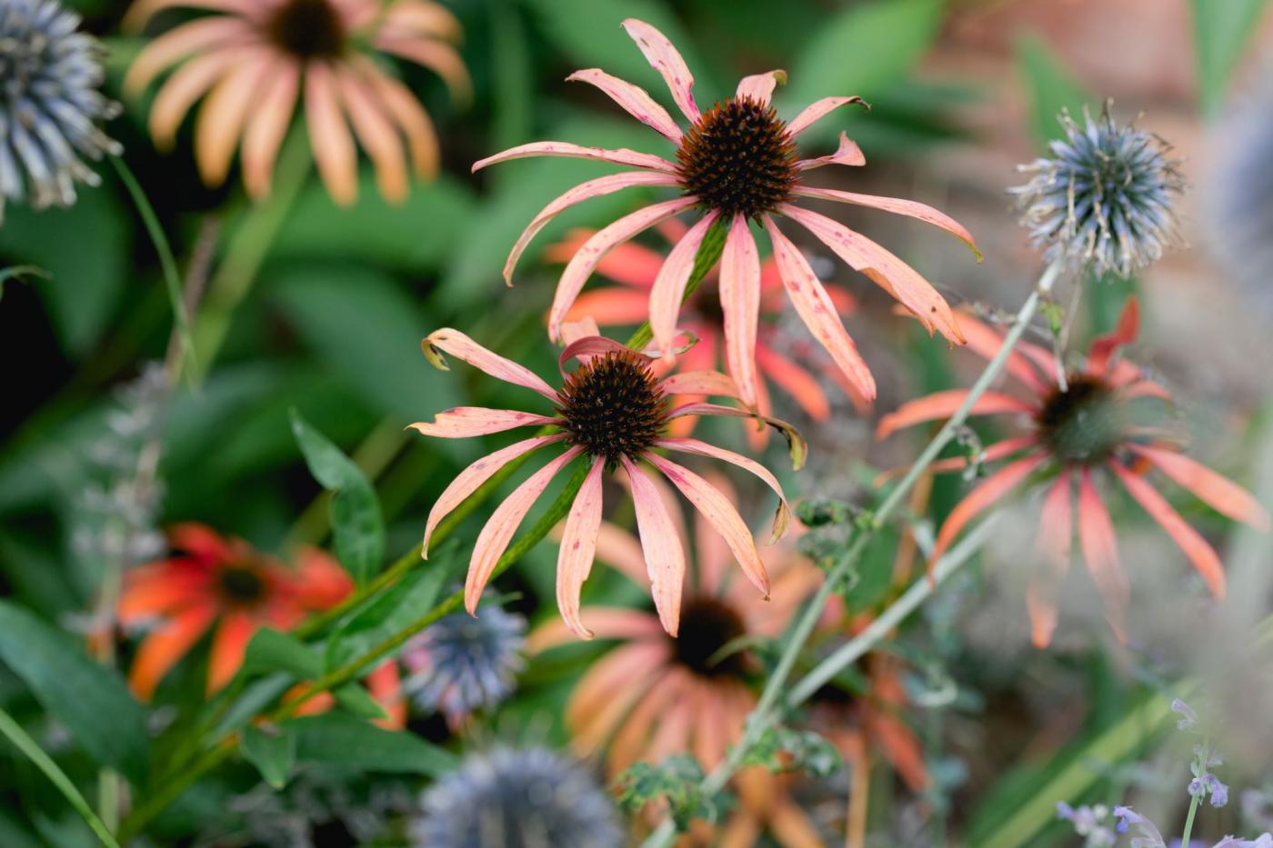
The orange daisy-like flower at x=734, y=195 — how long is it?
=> 10.2 cm.
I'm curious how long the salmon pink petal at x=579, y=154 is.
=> 4.1 cm.
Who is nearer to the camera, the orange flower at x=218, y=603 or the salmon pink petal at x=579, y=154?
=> The salmon pink petal.
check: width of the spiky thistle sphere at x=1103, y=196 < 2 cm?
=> Nope.
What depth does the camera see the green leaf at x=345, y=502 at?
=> 43.6 cm.
